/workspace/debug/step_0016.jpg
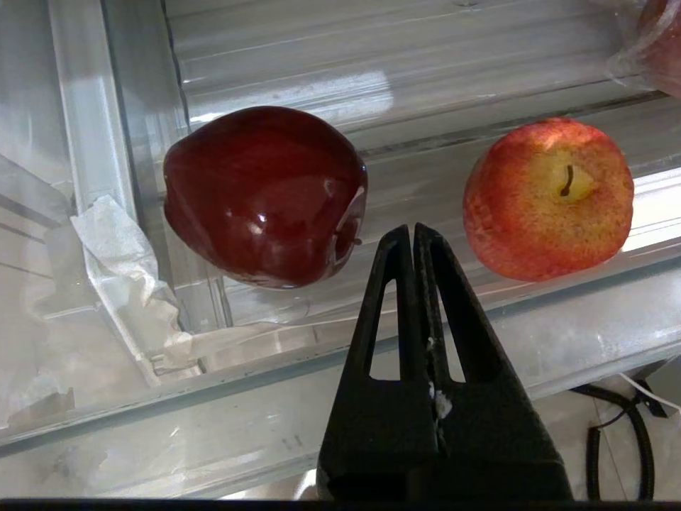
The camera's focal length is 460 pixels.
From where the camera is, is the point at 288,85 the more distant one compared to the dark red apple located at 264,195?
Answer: yes
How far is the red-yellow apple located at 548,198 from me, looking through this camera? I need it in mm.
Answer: 184
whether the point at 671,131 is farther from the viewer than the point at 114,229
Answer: yes
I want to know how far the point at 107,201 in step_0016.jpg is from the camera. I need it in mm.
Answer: 196
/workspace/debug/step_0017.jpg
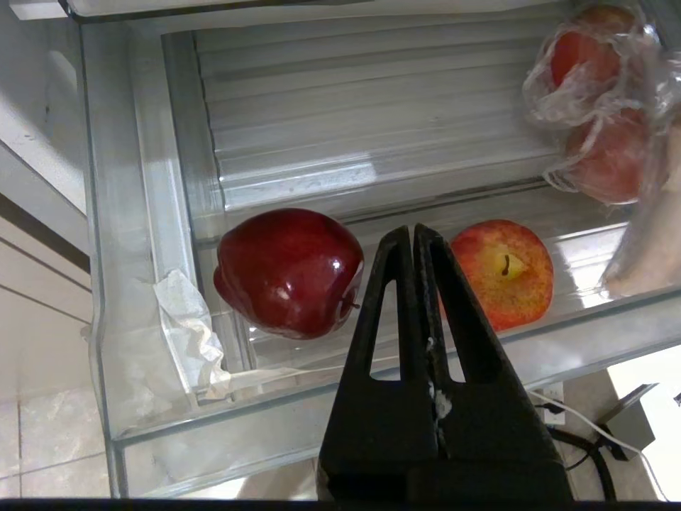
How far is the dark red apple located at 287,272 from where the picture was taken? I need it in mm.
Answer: 258
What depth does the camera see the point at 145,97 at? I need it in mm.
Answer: 300
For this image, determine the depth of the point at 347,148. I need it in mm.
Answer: 369
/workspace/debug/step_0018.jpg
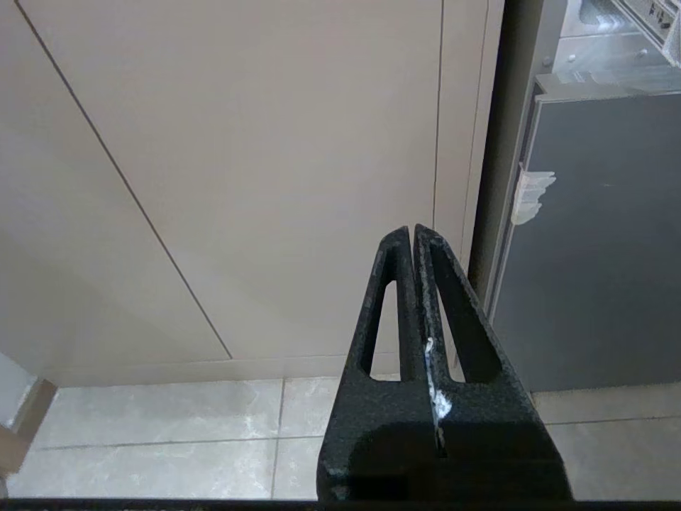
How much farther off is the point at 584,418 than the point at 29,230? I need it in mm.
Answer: 243
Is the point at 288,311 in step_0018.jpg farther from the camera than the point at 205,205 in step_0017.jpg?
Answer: yes
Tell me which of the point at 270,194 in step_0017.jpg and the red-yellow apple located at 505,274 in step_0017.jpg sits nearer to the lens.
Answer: red-yellow apple located at 505,274 in step_0017.jpg
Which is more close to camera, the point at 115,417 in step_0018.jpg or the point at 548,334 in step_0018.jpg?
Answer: point at 548,334 in step_0018.jpg
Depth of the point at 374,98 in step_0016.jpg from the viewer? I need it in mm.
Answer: 272
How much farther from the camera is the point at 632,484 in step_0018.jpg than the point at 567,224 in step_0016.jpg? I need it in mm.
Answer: 723
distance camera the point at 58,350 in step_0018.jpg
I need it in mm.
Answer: 1051
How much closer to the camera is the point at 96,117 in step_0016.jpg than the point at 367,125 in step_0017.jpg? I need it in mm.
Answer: 169
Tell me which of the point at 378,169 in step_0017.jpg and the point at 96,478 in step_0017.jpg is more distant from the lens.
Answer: point at 96,478 in step_0017.jpg
